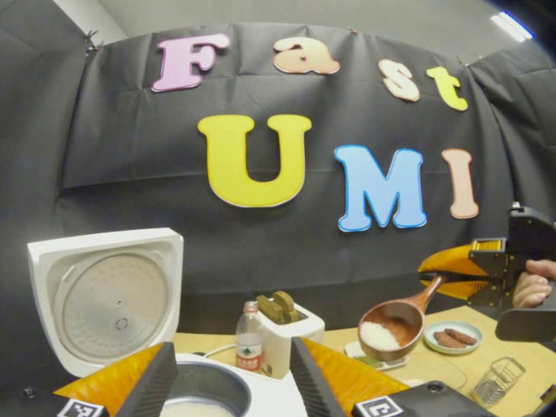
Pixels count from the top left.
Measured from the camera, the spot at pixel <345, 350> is 66.6 cm away.
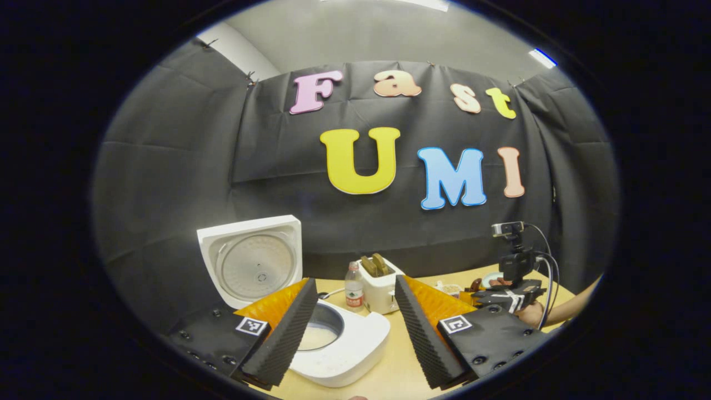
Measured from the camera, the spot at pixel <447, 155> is 74.2 cm away.
